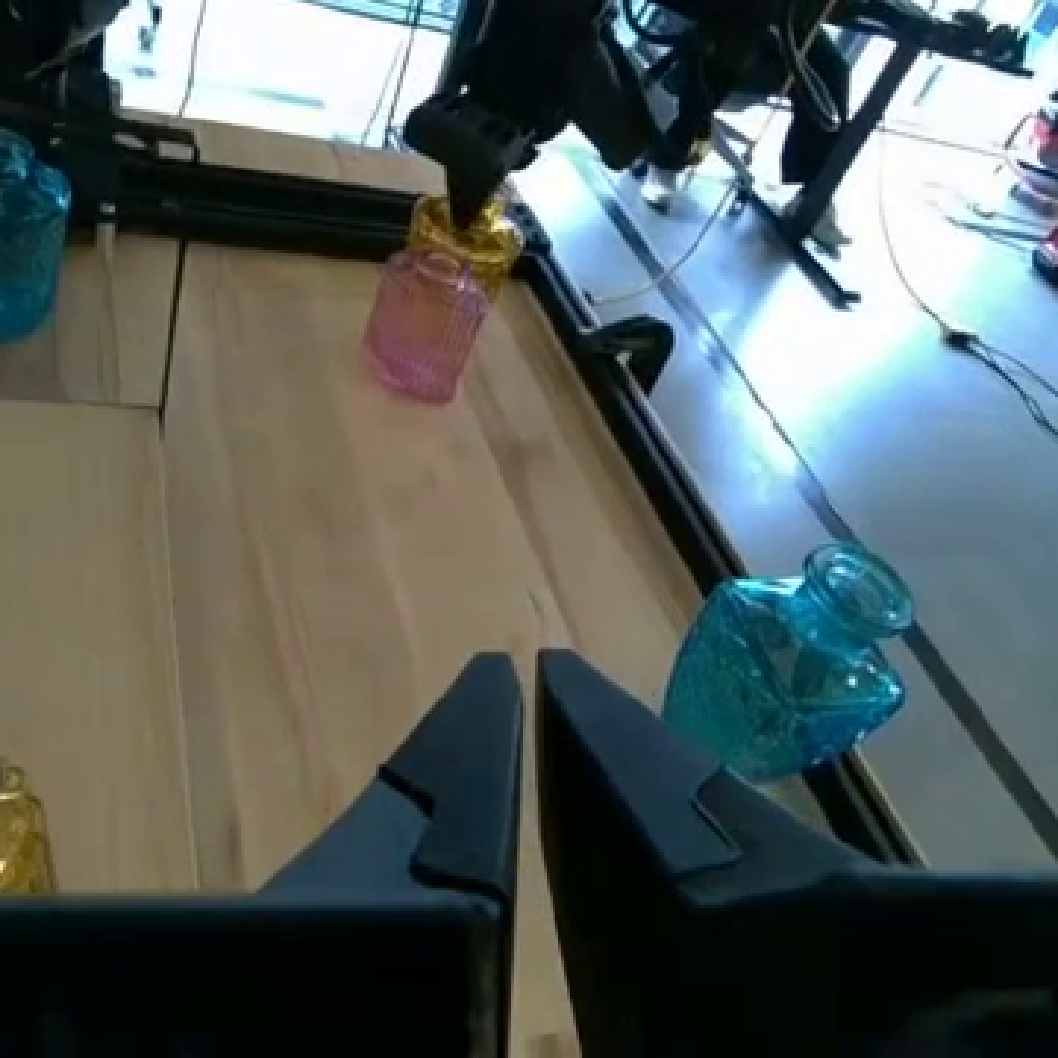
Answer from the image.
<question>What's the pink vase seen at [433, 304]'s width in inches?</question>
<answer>The width across the pink vase seen at [433, 304] works out to 2.6 inches.</answer>
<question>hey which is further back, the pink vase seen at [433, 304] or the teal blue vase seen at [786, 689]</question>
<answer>Of the pair the pink vase seen at [433, 304] and the teal blue vase seen at [786, 689], the one farther out is the pink vase.</answer>
